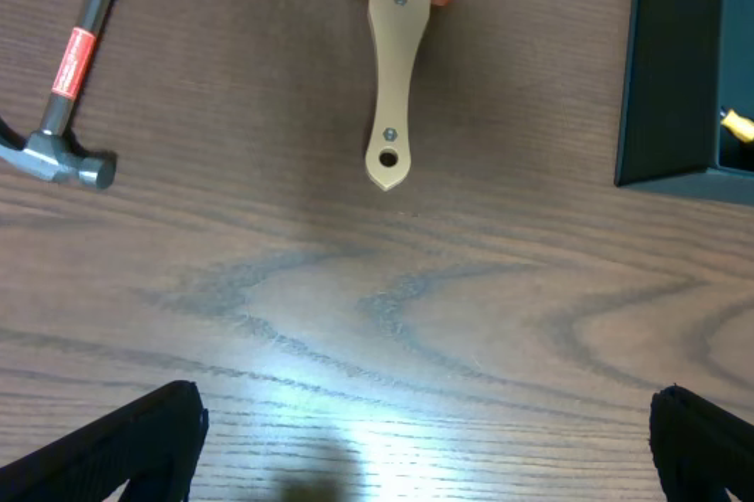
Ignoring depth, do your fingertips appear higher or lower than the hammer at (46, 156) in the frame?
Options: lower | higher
lower
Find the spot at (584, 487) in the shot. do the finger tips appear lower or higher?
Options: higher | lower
higher
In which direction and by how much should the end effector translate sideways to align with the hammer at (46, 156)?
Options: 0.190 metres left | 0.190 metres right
0.190 metres left
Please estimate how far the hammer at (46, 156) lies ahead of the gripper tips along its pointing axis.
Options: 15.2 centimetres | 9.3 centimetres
15.2 centimetres
